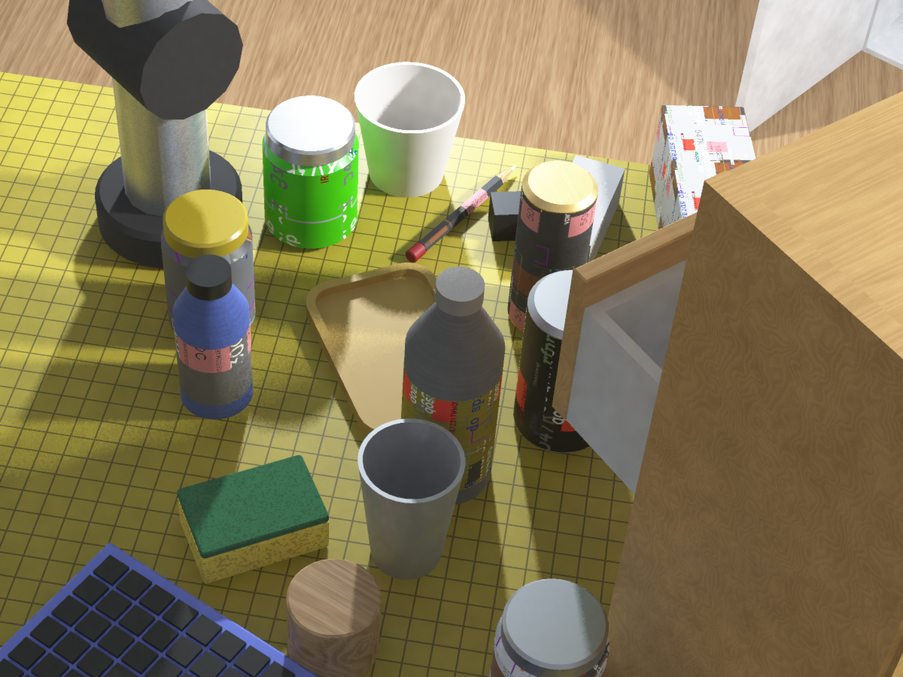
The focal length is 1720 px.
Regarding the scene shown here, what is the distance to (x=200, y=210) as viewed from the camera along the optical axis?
119.0cm

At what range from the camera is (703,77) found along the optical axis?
2652mm

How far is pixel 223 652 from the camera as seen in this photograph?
105.4 centimetres

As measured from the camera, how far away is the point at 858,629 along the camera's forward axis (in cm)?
81.1

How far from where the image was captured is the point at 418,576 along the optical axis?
1117 mm

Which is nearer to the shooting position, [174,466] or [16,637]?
[16,637]

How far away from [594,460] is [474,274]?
20.5 cm

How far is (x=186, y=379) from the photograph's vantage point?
3.868ft

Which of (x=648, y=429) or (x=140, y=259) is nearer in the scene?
(x=648, y=429)

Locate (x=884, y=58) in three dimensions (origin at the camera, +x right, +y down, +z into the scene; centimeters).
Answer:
(68.1, -44.1, 270.2)

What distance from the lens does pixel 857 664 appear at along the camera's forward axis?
823 mm

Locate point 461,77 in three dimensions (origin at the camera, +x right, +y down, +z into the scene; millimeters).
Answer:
(15, -398, 2619)

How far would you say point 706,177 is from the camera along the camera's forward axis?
4.233 ft

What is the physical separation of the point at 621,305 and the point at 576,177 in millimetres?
251

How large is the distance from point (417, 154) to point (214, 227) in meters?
0.206

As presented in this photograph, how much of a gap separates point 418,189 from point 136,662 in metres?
0.473

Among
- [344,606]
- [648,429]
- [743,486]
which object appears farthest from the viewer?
[344,606]
